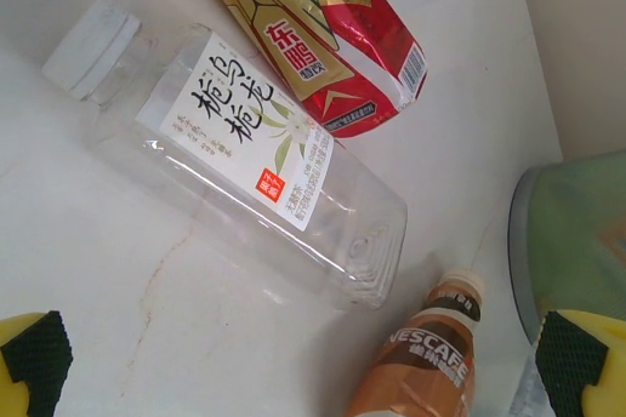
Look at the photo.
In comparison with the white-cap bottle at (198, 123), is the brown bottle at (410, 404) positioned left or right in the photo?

right

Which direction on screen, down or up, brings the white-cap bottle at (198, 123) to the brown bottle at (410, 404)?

down

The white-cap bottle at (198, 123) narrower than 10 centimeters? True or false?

true

